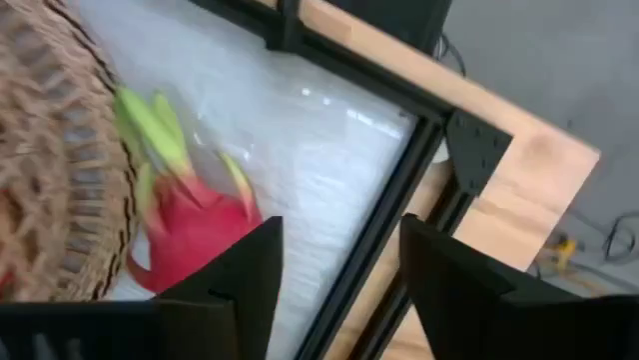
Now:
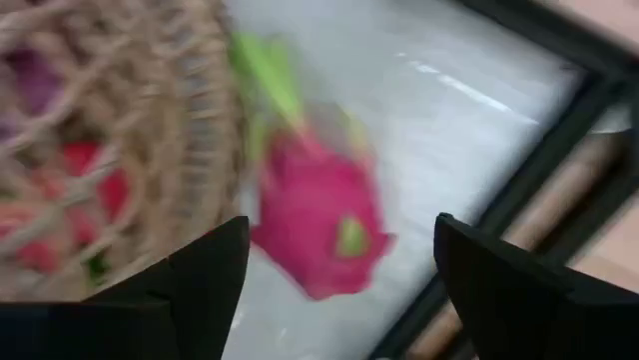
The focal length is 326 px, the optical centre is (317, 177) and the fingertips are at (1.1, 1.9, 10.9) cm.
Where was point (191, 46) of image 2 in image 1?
[72, 100]
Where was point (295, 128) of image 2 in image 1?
[180, 174]
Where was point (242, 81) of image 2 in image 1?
[127, 131]
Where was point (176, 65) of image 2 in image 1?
[56, 119]
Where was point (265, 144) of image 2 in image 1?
[152, 191]
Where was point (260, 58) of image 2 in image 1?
[142, 112]
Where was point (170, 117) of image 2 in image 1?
[52, 170]
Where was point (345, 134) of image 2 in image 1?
[229, 176]
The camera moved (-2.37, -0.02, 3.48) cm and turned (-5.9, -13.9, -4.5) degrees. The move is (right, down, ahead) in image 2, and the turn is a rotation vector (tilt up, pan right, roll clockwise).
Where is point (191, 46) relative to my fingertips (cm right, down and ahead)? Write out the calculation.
In image 1: (72, 100)
Lens distortion: small
Without the rotation = (72, 100) rotated by (5.9, 13.9, 4.5) degrees = (180, 62)
Parallax in y = 62 - 46 = 16 px
Pixels from centre = 62 - 177 = -115 px
Depth = (focal length * move down - pixels from centre * move ahead) / parallax = (326 * (-0.02) - (-115) * 3.48) / 16 = (-6.52 - (-400.2)) / 16 = 393.68 / 16 = 24.6 cm
Right of the camera = (x - centre x) * depth / focal length = (191 - 317) * 24.6 / 326 = -9.5 cm
Down from the camera = (y - centre y) * depth / focal length = (46 - 177) * 24.6 / 326 = -9.9 cm
From the fingertips = (right, down, depth) - fingertips = (-9.5, -9.9, 24.6) - (1.1, 1.9, 10.9) = (-10.6, -11.8, 13.7) cm
Between the fingers? no
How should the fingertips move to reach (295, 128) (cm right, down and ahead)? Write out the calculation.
In image 1: (180, 174)
Lens distortion: small
Without the rotation = (180, 174) rotated by (5.9, 13.9, 4.5) degrees = (267, 134)
Parallax in x = 267 - 295 = -28 px
Pixels from centre = 267 - 317 = -50 px
Depth = (focal length * move right - pixels from centre * move ahead) / parallax = (326 * (-2.37) - (-50) * 3.48) / (-28) = (-772.62 - (-174)) / (-28) = -598.62 / (-28) = 21.4 cm
Right of the camera = (x - centre x) * depth / focal length = (295 - 317) * 21.4 / 326 = -1.4 cm
Down from the camera = (y - centre y) * depth / focal length = (128 - 177) * 21.4 / 326 = -3.2 cm
From the fingertips = (right, down, depth) - fingertips = (-1.4, -3.2, 21.4) - (1.1, 1.9, 10.9) = (-2.5, -5.1, 10.5) cm
Between the fingers? no
